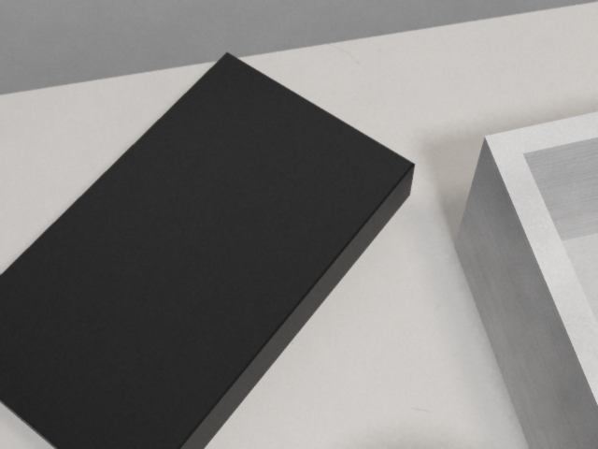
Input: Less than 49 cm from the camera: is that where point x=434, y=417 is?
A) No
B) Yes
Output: B
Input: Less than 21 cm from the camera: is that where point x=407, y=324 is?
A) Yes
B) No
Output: B
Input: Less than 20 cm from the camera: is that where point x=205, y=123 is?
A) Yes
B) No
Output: B
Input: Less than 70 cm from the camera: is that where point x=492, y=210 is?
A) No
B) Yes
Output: B
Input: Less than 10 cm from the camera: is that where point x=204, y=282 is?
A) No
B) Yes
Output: A
